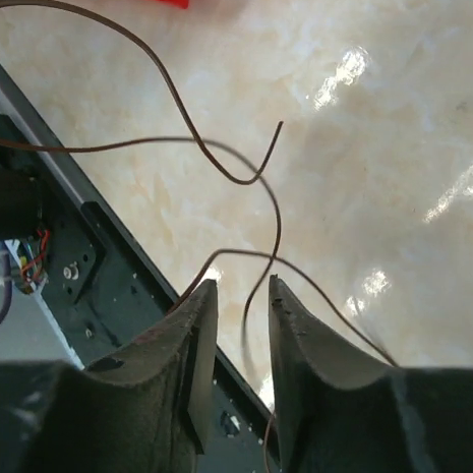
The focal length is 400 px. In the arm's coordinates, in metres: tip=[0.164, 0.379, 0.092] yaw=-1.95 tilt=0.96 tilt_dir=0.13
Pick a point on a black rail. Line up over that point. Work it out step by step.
Black rail: pixel (81, 250)
Going straight down, the gripper lands at: (328, 261)
Offset right in the image ≈ -0.210 m
Offset up in the image ≈ -0.010 m (measured parallel to the ground, though from here the point appears above the landing spot)
Image right, in the arm's axes = (cos(yaw), sin(yaw)) = (cos(-1.95), sin(-1.95)) = (-0.370, -0.929)
Image up, in the arm's axes = (-sin(yaw), cos(yaw)) = (0.929, -0.370)
Move = offset right * image right + offset up * image up = -0.210 * (-0.370, -0.929) + (-0.010) * (0.929, -0.370) = (0.068, 0.199) m
Target = tip + move = (0.164, 0.379) + (0.068, 0.199) = (0.232, 0.578) m
Distance to move = sqrt(0.068^2 + 0.199^2) = 0.210 m
Already lined up (within 0.02 m)? 0.210 >= 0.02, so no
